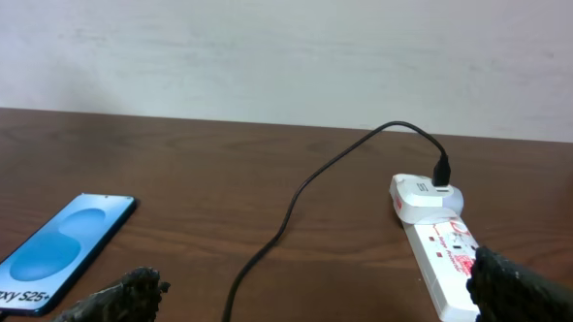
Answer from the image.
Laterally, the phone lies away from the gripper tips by 9.3 inches to the left.
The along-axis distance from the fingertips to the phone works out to 5.7 inches.
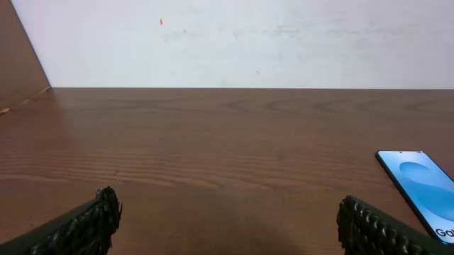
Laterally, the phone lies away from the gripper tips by 10.4 inches to the right.
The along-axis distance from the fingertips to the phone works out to 6.9 inches.
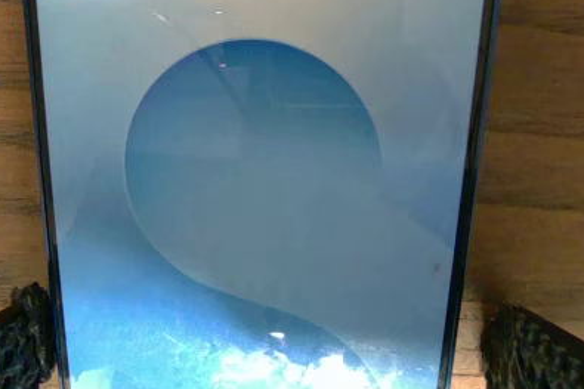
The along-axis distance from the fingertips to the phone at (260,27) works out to 0.3 inches.
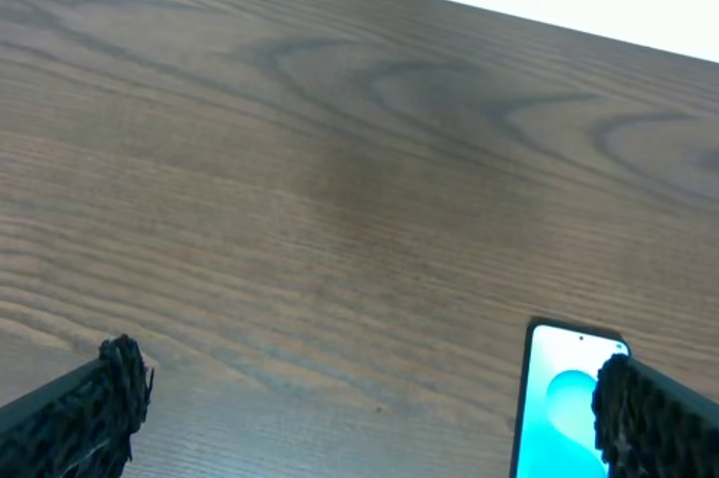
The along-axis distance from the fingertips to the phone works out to 7.6 inches.
